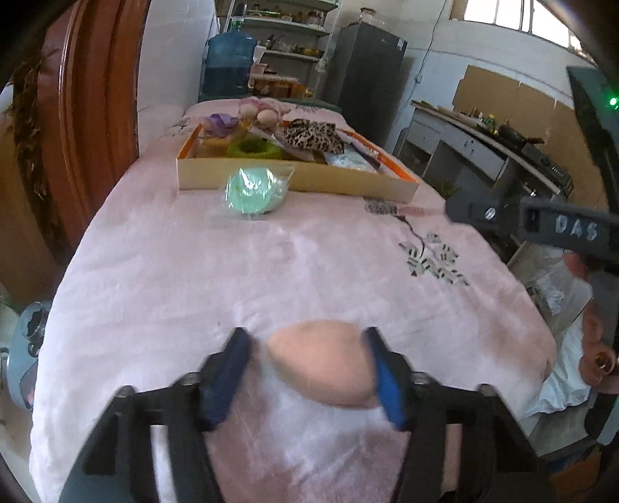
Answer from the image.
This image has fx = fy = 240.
| peach sponge in frame | Y. |
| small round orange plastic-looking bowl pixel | No small round orange plastic-looking bowl in this image. |
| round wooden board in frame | N. |
| distance camera to the point at [305, 148] | 0.27 meters. |
